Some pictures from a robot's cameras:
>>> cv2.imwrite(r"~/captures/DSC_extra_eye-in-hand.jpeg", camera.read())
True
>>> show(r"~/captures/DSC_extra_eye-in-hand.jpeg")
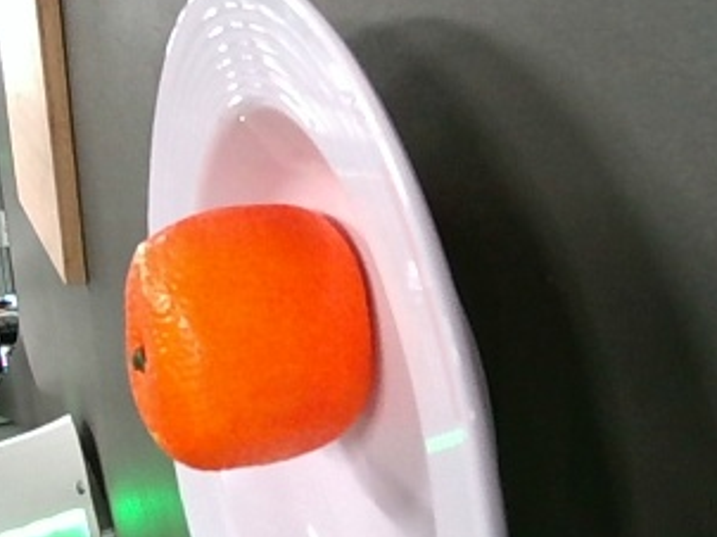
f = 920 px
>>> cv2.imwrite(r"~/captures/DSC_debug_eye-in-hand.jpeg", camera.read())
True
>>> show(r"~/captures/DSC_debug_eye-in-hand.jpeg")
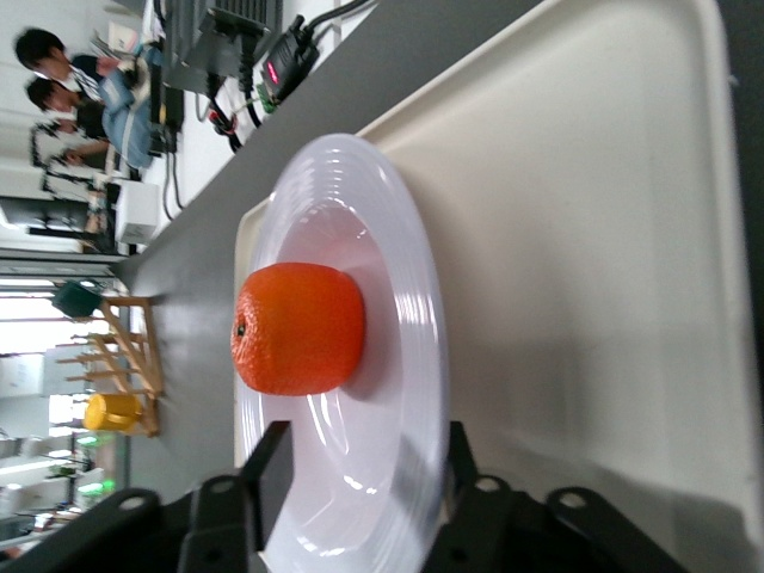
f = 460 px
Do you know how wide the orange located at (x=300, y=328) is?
roughly 65mm
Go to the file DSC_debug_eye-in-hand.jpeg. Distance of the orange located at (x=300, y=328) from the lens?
roughly 212mm
